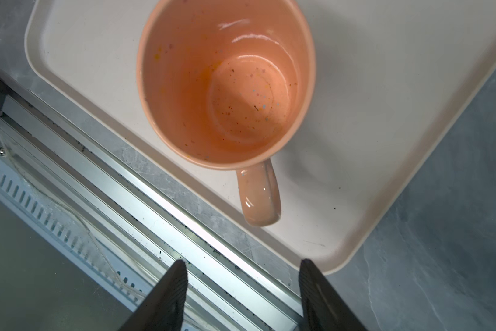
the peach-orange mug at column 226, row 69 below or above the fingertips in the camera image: above
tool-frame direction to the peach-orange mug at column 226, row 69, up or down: up
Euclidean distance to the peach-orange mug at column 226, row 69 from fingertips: 14.8 cm
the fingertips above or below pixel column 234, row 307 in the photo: above
